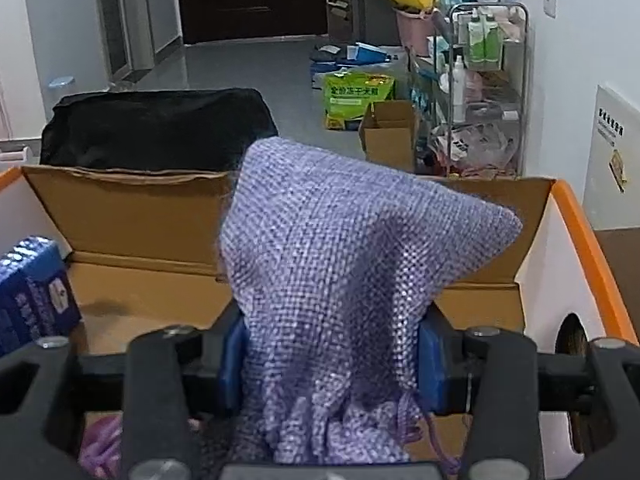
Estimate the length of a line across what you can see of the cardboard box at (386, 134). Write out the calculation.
True span ≈ 18.7 cm
Endpoints: (359, 133), (415, 136)
Span in the image = √((415 − 359)² + (136 − 133)²) = 56 px
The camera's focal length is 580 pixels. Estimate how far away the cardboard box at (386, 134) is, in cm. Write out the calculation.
Depth = focal length × true span / span in the image = 580 × 18.7 / 56 = 193.7 cm
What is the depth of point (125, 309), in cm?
31.1
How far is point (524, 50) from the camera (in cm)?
170.4
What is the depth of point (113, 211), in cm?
33.5
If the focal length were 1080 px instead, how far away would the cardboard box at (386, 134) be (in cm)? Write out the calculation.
Depth = focal length × true span / span in the image = 1080 × 18.7 / 56 = 360.6 cm
